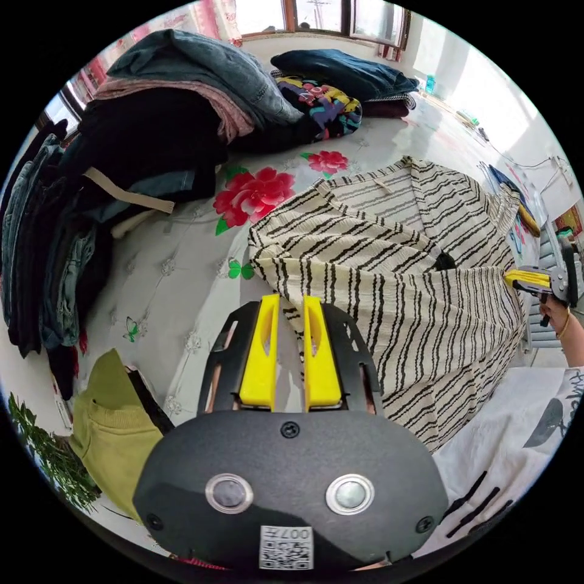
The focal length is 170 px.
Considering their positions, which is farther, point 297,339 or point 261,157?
point 261,157

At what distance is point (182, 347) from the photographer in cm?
22.8

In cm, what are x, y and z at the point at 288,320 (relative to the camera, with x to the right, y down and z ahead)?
(-0.7, 3.1, 22.1)

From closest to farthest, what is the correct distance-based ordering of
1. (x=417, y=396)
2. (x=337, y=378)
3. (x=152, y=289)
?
(x=337, y=378) → (x=417, y=396) → (x=152, y=289)

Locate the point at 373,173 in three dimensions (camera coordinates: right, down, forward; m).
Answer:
(0.156, -0.240, 0.263)

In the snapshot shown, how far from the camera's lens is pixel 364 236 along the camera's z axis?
232 millimetres

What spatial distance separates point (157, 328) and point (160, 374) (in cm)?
7.9

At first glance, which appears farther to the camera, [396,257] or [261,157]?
[261,157]

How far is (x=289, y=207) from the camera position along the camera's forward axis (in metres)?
0.249

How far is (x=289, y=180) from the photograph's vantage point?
0.272 metres

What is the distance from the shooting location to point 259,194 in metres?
0.270

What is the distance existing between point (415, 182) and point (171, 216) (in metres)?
0.510

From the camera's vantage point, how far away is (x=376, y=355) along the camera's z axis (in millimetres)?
200

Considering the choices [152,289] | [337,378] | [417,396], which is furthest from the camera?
[152,289]

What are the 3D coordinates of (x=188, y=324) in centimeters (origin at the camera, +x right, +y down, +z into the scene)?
(-16.2, 4.3, 23.4)

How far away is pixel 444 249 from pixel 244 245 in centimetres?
32.5

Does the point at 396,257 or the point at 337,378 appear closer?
the point at 337,378

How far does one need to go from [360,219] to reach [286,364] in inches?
9.41

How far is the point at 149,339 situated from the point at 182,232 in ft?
0.670

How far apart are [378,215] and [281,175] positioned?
19.1 cm

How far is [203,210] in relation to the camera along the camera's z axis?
273mm

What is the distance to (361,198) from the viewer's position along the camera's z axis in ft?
0.833

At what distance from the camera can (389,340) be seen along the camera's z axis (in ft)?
0.660
